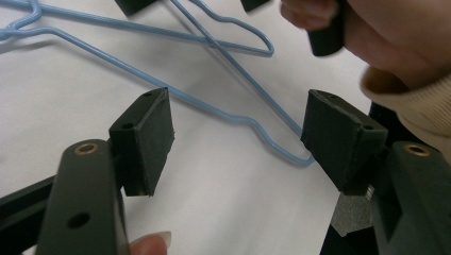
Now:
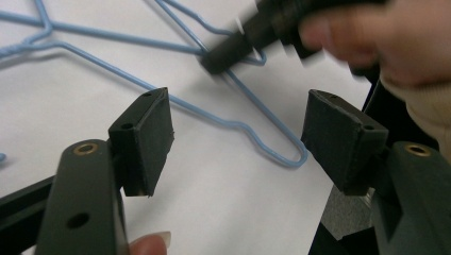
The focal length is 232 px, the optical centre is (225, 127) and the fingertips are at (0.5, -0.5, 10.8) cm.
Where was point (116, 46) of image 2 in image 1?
[113, 33]
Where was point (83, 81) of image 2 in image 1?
[77, 72]
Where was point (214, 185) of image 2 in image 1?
[218, 184]
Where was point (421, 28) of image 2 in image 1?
out of view
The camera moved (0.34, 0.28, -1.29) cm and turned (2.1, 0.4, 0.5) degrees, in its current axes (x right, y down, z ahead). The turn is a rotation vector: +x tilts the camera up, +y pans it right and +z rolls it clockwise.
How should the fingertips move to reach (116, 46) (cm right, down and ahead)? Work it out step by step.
In image 1: (113, 33)
Lens distortion: small
Without the rotation = (113, 33) rotated by (-2.1, -0.4, -0.5) degrees = (112, 43)
Disparity in x = 112 - 116 = -4 px, too small to triangulate
Estimated depth ≈ 17.5 cm
Right of the camera = (x - centre x) * depth / focal length = (116 - 225) * 17.5 / 232 = -8.2 cm
Down from the camera = (y - centre y) * depth / focal length = (46 - 127) * 17.5 / 232 = -6.1 cm
Offset = (right, down, depth) - fingertips = (-8.2, -6.1, 17.5) - (0.5, -0.5, 10.8) = (-8.7, -5.6, 6.7) cm
Between the fingers? no
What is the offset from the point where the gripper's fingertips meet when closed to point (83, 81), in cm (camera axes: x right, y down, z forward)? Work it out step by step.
In image 1: (77, 72)
Lens distortion: small
Without the rotation = (77, 72) rotated by (-2.1, -0.4, -0.5) degrees = (75, 82)
Disparity in x = 75 - 83 = -8 px, too small to triangulate
Estimated depth ≈ 15.1 cm
Right of the camera ≈ -9.4 cm
Down from the camera ≈ -3.1 cm
Offset = (right, down, depth) - fingertips = (-9.4, -3.1, 15.1) - (0.5, -0.5, 10.8) = (-9.9, -2.6, 4.3) cm
Between the fingers? no
